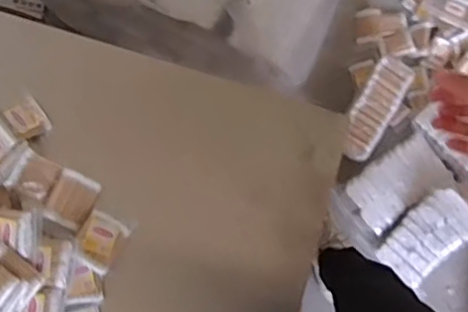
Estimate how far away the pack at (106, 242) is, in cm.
78.7
